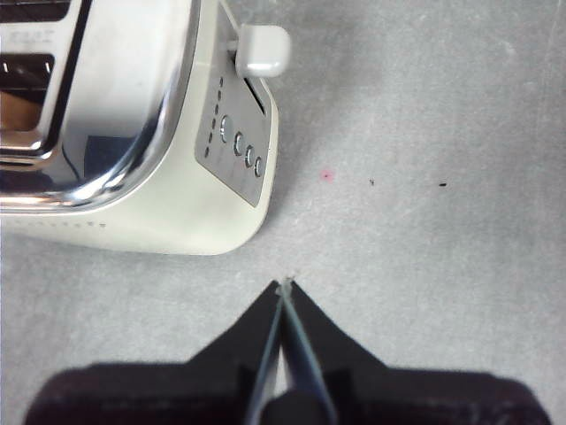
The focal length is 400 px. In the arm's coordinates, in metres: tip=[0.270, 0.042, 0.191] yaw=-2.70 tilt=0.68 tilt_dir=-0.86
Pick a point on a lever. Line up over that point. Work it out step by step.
Lever: at (263, 50)
Spot straight below the gripper: (336, 309)
Error right in the picture ≈ -0.023 m
Error up in the picture ≈ 0.128 m
Picture right, in the arm's axes = (cos(yaw), sin(yaw)) = (cos(-2.70), sin(-2.70)) = (-0.904, -0.427)
Picture up, in the arm's axes = (-sin(yaw), cos(yaw)) = (0.427, -0.904)
Move = error right * picture right + error up * picture up = -0.023 * (-0.904, -0.427) + 0.128 * (0.427, -0.904) = (0.075, -0.106) m
Goal = tip + move = (0.270, 0.042) + (0.075, -0.106) = (0.345, -0.064) m
Length of the move = sqrt(0.075^2 + (-0.106)^2) = 0.130 m
Lined up before moving (within 0.02 m)? 0.130 >= 0.02, so no
